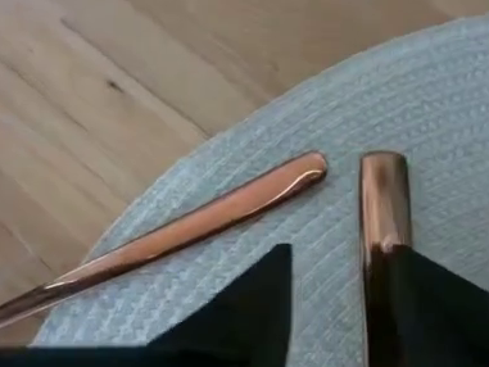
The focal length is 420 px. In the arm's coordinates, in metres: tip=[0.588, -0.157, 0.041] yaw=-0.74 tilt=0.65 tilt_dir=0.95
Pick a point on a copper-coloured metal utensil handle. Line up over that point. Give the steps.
Copper-coloured metal utensil handle: at (381, 231)
Where the gripper would land: (343, 266)
Offset right in the image ~ 0.012 m
Offset up in the image ~ 0.009 m
Image right, in the arm's axes = (cos(yaw), sin(yaw)) = (cos(-0.74), sin(-0.74)) = (0.738, -0.674)
Image up, in the arm's axes = (-sin(yaw), cos(yaw)) = (0.674, 0.738)
Move = offset right * image right + offset up * image up = 0.012 * (0.738, -0.674) + 0.009 * (0.674, 0.738) = (0.015, -0.001) m
Target = tip + move = (0.588, -0.157) + (0.015, -0.001) = (0.603, -0.158) m
Distance to move = sqrt(0.015**2 + (-0.001)**2) = 0.015 m
Already lined up (within 0.02 m)? 0.015 < 0.02, so yes
